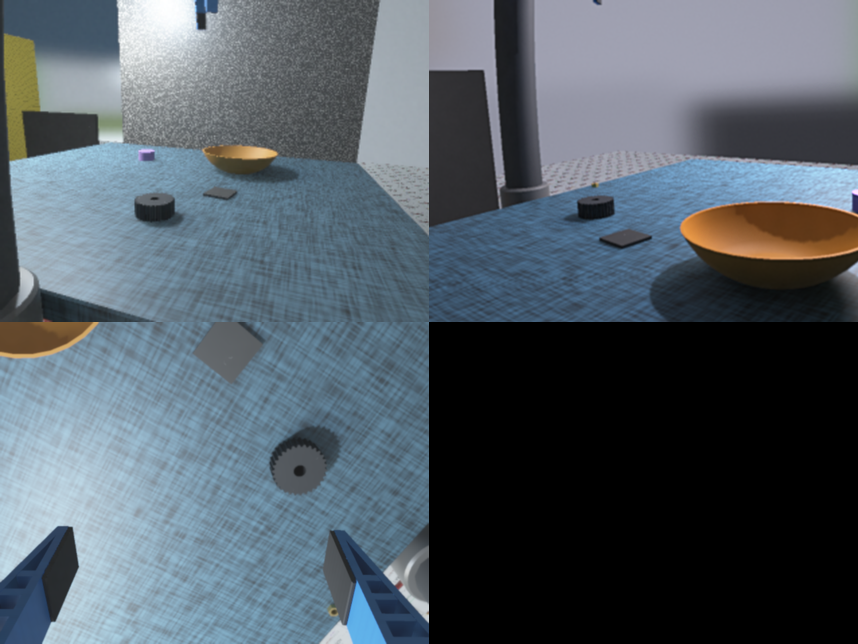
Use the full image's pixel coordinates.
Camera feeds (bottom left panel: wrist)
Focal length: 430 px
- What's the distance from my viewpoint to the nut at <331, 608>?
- roughly 52.5cm
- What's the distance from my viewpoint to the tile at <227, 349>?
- roughly 39.3cm
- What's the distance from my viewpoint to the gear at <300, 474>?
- roughly 43.3cm
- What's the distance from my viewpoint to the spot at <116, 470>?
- roughly 44.7cm
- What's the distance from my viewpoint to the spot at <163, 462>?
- roughly 44.4cm
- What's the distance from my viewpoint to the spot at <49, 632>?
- roughly 53.9cm
